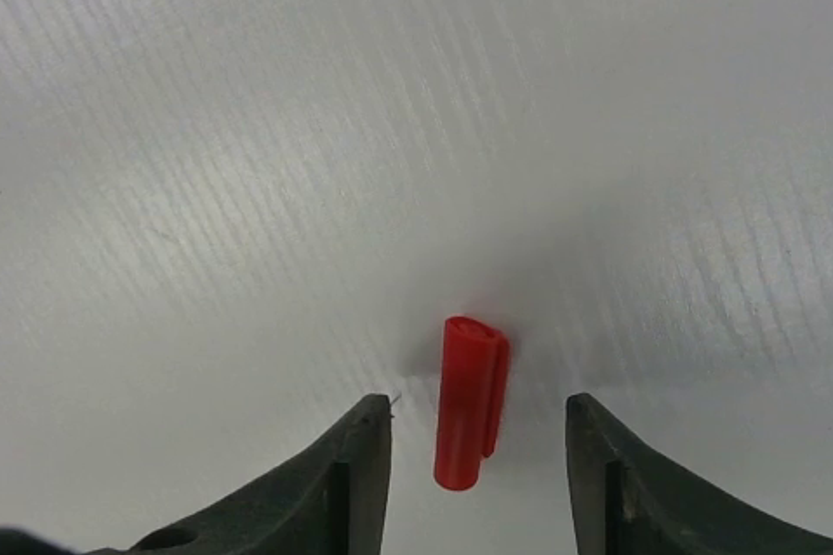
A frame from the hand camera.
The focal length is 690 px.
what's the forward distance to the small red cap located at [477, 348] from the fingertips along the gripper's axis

0.9 centimetres.

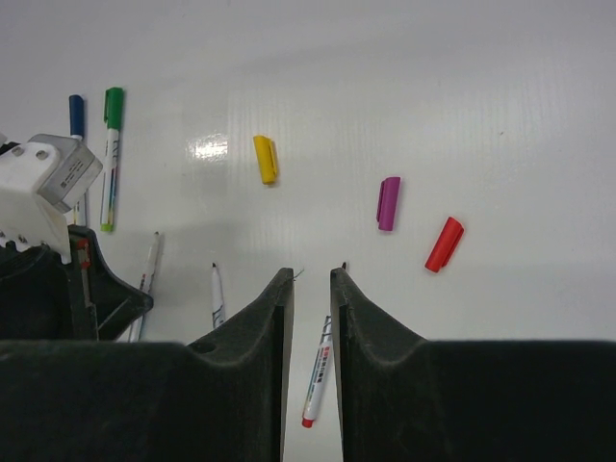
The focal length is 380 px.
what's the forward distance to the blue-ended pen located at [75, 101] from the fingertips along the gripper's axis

26.3 centimetres.

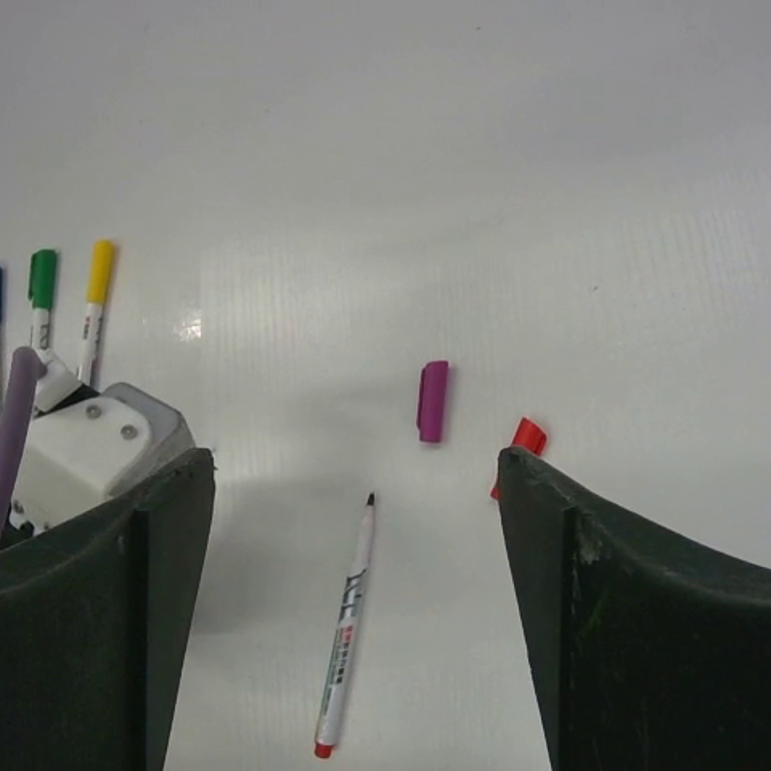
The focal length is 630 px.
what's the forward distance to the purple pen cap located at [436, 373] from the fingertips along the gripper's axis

12.8 centimetres.

